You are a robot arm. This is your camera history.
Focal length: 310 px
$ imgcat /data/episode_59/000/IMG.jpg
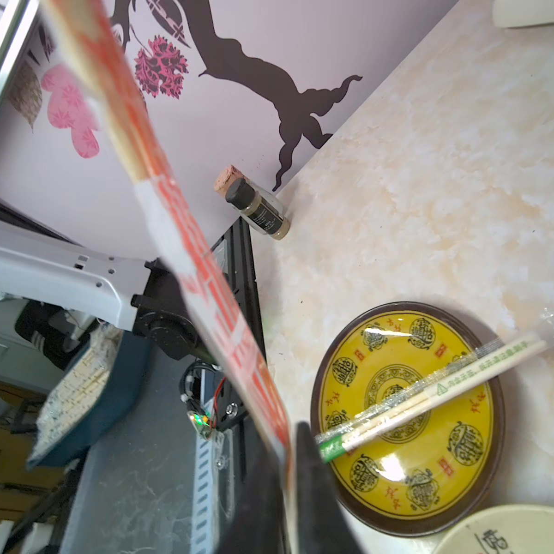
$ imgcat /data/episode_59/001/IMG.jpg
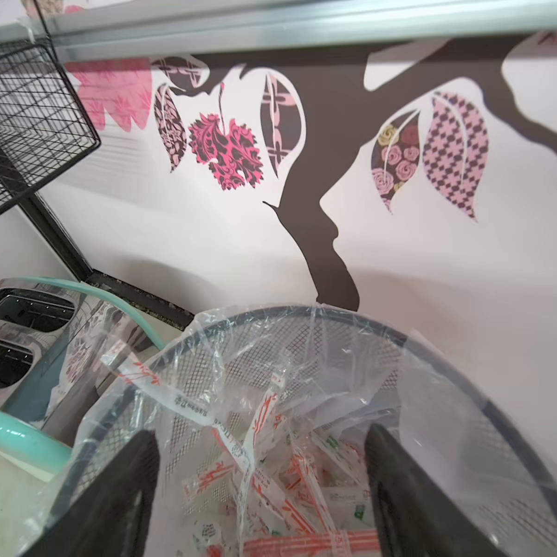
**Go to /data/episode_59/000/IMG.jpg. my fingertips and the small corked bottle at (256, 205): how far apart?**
0.398 metres.

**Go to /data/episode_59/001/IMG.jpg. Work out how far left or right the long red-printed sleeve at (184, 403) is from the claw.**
Left by 0.049 metres.

